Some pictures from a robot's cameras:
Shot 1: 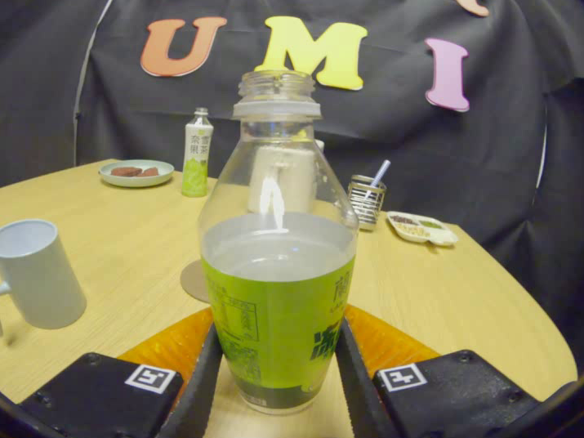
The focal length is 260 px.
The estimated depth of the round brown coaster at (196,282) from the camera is 0.299 m.
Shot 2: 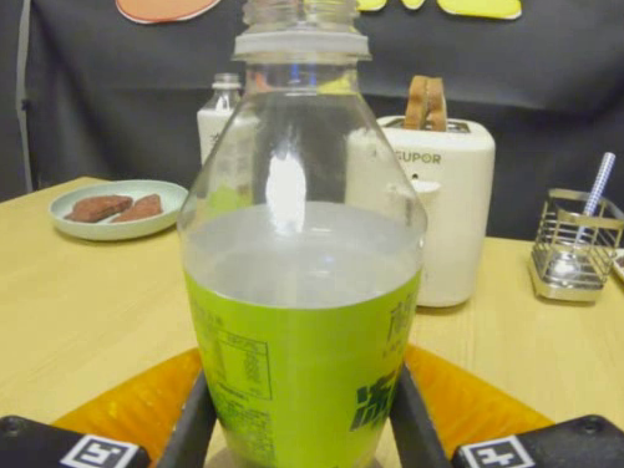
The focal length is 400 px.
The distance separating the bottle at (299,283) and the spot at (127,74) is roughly 0.775 m.
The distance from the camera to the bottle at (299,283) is 0.086 m.
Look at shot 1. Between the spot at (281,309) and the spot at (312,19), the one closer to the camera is the spot at (281,309).
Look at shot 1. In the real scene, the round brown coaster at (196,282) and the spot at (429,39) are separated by 0.945 m, point to point.
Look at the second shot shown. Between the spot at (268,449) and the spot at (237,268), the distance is 0.075 m.
